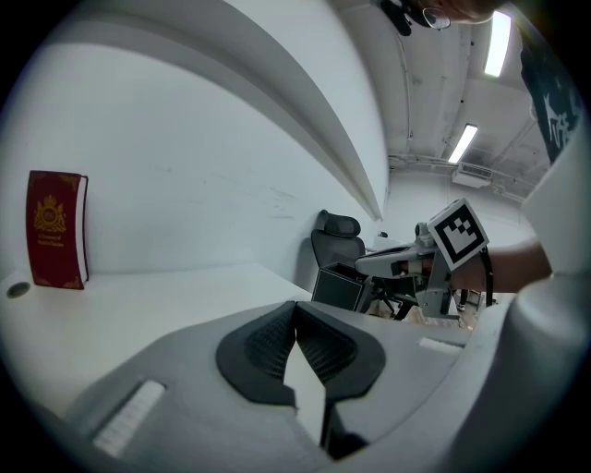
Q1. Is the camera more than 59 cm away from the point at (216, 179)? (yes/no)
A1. no

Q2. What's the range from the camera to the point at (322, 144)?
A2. 75.9 cm

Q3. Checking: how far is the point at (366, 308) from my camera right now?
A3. 81.5 cm

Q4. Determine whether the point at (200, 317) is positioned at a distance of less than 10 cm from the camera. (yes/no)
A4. no

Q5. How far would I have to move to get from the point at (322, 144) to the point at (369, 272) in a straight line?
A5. 83.2 cm

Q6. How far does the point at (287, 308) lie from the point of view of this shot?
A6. 9.7 cm

